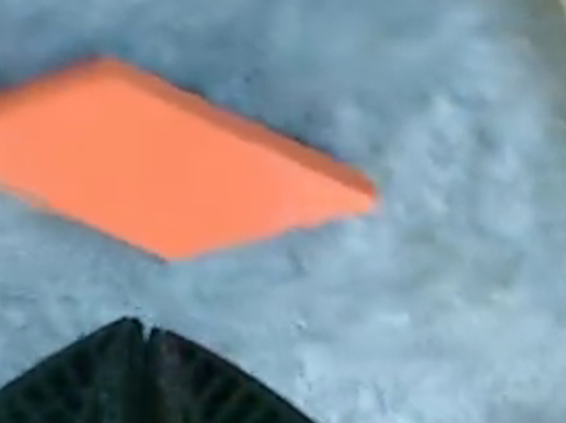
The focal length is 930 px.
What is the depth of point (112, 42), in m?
0.143
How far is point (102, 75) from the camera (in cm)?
13.7
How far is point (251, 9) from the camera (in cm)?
14.0
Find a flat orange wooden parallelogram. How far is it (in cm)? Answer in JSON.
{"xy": [142, 158], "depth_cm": 14.1}
